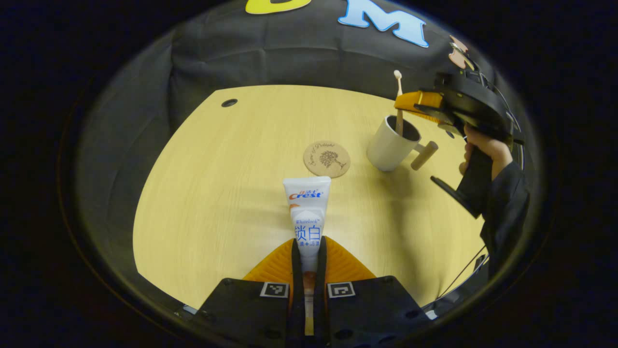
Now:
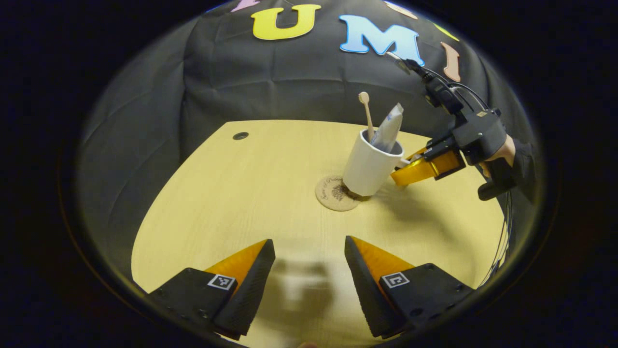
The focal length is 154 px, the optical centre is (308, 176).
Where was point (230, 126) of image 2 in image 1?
[219, 94]
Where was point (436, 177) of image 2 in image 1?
moved
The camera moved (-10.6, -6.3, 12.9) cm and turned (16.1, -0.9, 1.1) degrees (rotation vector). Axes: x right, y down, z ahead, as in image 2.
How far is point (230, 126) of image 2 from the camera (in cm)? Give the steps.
In image 1: (219, 94)
Lens distortion: too large to triangulate
Estimated depth ≈ 54.4 cm
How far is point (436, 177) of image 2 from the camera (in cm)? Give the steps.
In image 1: it moved, so can't triangulate
Estimated depth ≈ 17.6 cm
